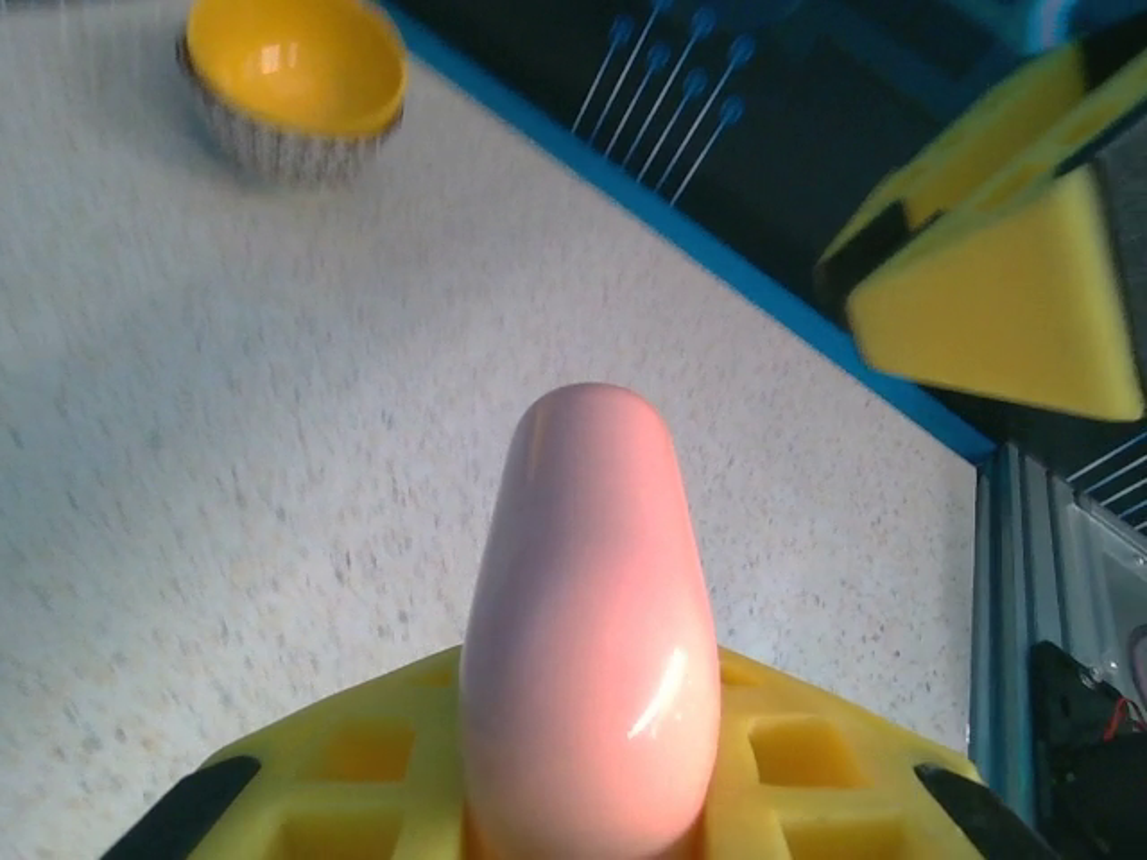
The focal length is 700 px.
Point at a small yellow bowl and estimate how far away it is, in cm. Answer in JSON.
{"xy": [316, 67], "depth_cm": 40.8}
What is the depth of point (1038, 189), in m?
0.090
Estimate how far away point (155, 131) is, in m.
0.401
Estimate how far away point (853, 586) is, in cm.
41.8
